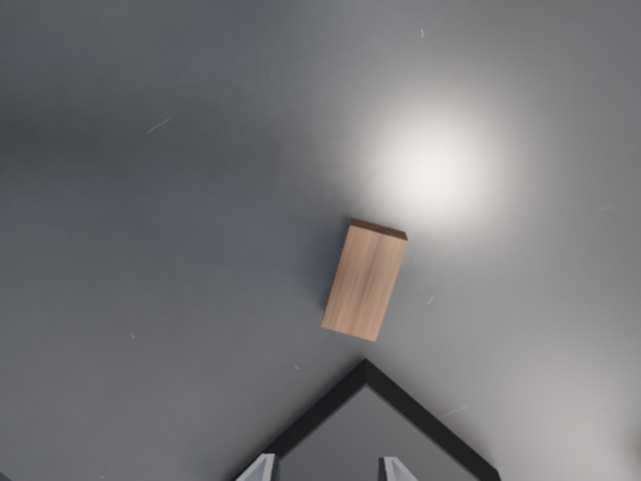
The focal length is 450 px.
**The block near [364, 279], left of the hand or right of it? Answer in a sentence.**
Aligning the TCP with the block near [364, 279] requires a shift to the right.

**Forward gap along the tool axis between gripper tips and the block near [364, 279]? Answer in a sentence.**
The remaining forward travel before the fingers are even with the block near [364, 279] is 8.9 centimeters.

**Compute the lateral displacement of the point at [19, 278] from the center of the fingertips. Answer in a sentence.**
To line the gripper up with the point at [19, 278], it needs to move 15.6 centimeters left.

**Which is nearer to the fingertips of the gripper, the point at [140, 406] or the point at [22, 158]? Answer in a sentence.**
Looking at the point at [140, 406] and the point at [22, 158], the one closer to the robot's fingers is the point at [140, 406].

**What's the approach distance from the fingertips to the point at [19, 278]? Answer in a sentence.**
Moving straight along its axis, the tool tip reaches the level of the point at [19, 278] after 11.6 centimeters.

